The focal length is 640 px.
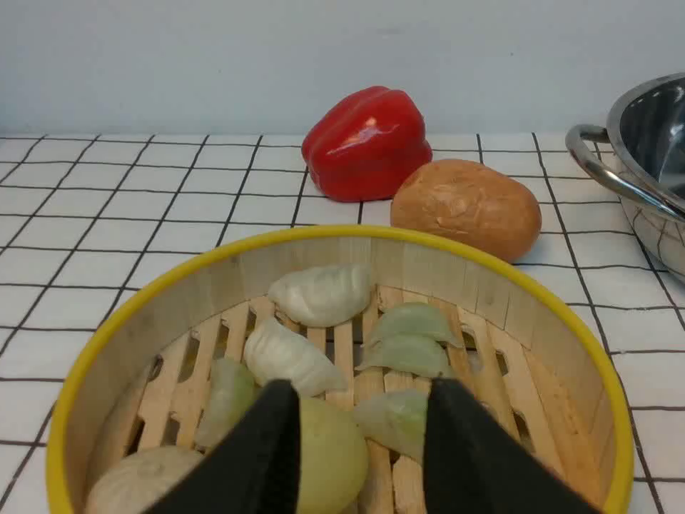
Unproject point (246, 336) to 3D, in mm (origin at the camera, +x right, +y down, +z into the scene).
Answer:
(-50, 41, 335)

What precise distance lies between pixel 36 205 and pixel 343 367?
0.283 metres

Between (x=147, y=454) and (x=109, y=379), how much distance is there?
0.053 m

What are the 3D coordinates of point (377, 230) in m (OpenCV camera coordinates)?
(0.019, -0.014, 0.347)

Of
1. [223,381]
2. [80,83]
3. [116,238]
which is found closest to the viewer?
[223,381]

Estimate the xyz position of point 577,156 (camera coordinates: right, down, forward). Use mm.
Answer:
(132, -56, 362)

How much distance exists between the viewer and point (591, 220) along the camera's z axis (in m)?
0.439

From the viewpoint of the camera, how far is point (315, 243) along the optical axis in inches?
13.87

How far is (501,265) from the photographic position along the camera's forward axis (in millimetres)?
314

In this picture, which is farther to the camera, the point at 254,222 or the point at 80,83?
the point at 80,83

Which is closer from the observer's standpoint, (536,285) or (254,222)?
(536,285)

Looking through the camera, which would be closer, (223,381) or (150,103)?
(223,381)

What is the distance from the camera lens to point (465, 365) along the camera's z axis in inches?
12.14

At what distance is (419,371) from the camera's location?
0.992ft

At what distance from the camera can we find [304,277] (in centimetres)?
35.0

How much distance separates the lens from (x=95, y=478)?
257 mm

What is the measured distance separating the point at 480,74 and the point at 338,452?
1.249ft

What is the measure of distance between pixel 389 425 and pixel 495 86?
0.356 m

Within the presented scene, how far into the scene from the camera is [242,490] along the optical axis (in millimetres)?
78

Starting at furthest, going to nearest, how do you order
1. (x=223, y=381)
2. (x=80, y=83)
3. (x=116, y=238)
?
1. (x=80, y=83)
2. (x=116, y=238)
3. (x=223, y=381)

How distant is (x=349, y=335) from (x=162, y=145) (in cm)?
29.3

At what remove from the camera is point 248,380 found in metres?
0.302

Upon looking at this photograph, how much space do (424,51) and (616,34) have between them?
148 mm
